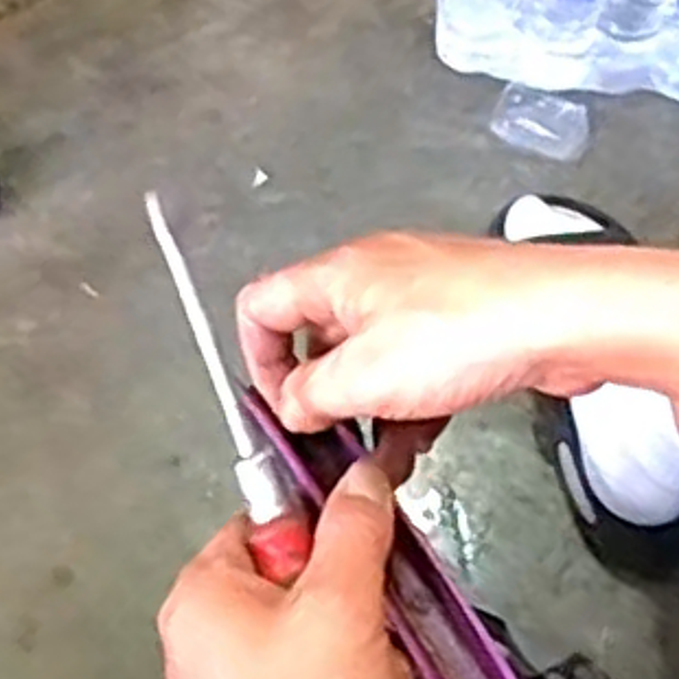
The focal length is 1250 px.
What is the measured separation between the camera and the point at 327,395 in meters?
0.427

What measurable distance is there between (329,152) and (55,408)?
293mm

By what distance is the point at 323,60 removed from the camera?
1021mm

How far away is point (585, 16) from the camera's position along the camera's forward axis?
0.943 m

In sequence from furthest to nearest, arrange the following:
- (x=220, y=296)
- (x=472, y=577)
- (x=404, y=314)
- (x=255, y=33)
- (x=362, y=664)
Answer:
(x=255, y=33) → (x=220, y=296) → (x=472, y=577) → (x=404, y=314) → (x=362, y=664)

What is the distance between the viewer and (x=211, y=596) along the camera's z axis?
0.392m

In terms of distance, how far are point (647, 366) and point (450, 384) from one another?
0.062 metres

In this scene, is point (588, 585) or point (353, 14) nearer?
point (588, 585)

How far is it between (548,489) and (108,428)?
309 millimetres

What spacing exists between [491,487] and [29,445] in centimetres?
32.1

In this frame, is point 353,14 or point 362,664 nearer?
point 362,664

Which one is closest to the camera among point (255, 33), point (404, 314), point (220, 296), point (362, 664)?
point (362, 664)

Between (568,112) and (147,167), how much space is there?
0.335 meters

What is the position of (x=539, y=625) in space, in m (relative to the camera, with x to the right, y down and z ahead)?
(0.131, 0.185, 0.835)

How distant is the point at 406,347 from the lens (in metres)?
0.407

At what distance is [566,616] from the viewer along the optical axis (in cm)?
83.8

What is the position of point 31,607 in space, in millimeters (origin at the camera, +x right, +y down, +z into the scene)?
(-202, 175, 835)

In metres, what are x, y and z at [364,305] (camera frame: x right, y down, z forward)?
(0.009, -0.012, 0.426)

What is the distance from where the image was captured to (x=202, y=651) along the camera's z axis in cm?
38.2

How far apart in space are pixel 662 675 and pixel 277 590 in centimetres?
49.0

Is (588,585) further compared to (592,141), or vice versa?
(592,141)

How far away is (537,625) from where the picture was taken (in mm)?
834

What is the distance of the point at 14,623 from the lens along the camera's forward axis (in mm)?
832
